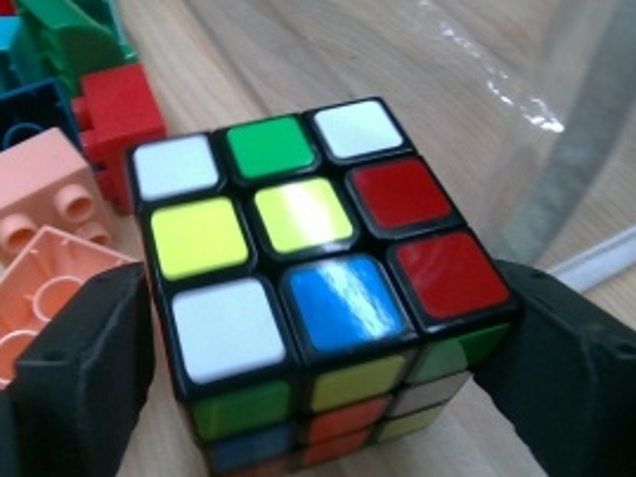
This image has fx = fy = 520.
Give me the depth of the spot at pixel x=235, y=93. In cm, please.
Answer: 19.9 cm
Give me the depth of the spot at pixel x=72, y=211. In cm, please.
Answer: 13.2 cm
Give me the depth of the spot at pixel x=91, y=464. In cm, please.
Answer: 6.1 cm
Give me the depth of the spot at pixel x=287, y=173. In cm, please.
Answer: 8.7 cm
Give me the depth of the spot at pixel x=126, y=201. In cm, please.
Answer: 15.6 cm
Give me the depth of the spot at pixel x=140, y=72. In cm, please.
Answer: 15.3 cm
